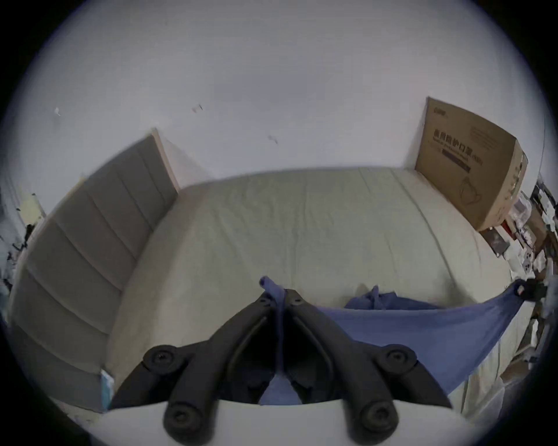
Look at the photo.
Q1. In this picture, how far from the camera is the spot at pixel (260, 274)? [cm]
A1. Maybe 40.4 centimetres.

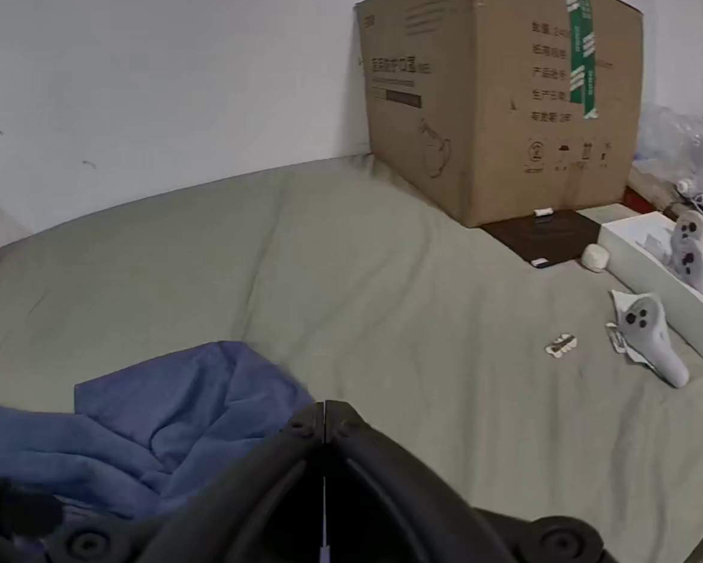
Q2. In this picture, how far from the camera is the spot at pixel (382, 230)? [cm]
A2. Maybe 61.6 centimetres.

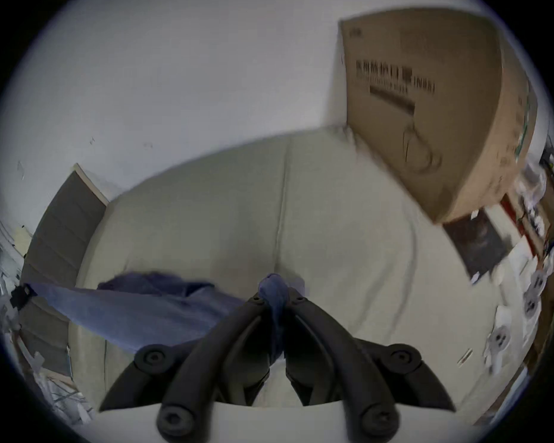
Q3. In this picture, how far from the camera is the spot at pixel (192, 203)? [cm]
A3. Maybe 48.8 centimetres.

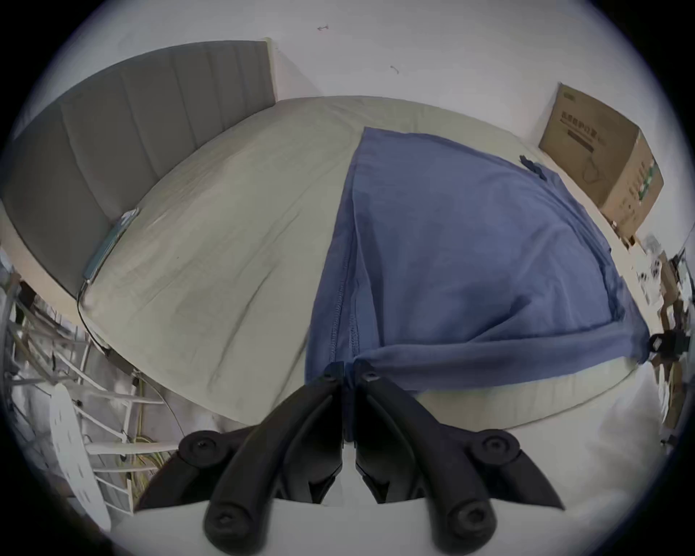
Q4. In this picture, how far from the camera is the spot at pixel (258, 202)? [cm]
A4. Maybe 21.7 centimetres.

